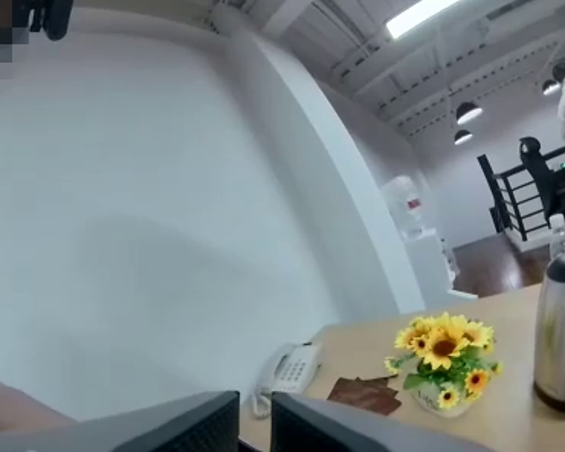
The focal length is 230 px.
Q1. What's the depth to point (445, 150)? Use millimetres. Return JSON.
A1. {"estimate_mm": 4646}

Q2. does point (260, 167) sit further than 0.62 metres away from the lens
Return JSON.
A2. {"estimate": true}

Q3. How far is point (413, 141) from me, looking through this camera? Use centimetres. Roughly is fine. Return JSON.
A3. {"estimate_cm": 499}

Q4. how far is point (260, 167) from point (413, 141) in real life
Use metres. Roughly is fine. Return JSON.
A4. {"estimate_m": 5.16}

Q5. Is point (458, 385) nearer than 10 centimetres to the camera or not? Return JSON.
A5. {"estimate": false}

